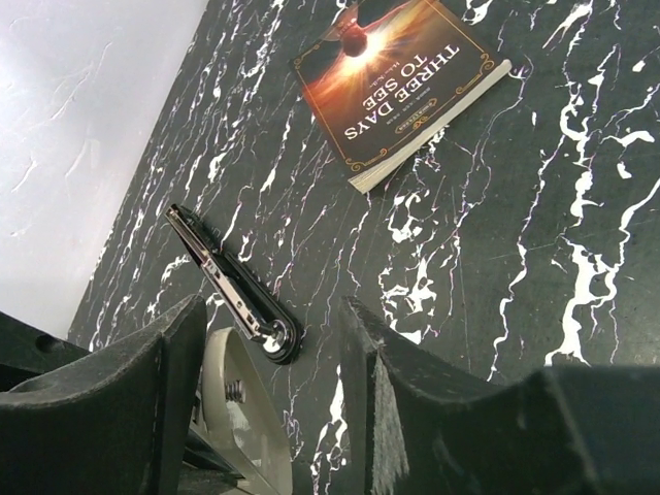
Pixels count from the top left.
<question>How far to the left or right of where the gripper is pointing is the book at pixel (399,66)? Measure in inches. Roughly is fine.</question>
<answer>4 inches to the right</answer>
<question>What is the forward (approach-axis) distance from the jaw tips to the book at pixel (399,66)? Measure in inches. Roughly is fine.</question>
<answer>11 inches</answer>
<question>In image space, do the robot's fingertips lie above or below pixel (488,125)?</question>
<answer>below</answer>
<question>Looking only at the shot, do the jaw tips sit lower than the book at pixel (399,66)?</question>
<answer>yes</answer>
